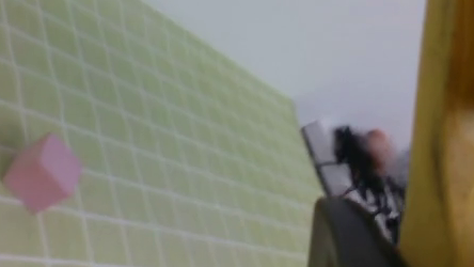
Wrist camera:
[INFO] the block aperture needed: 49 millimeters
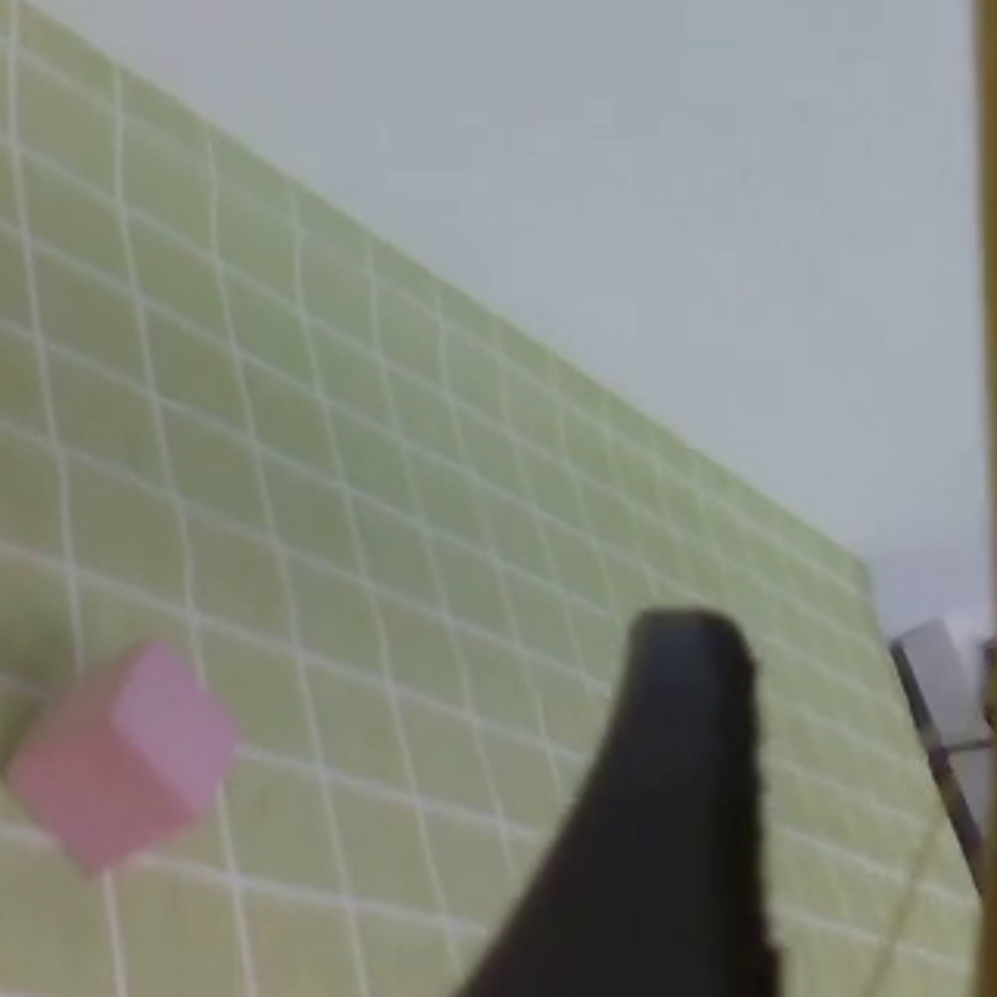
[INFO] the pink cube aperture needed: 48 millimeters
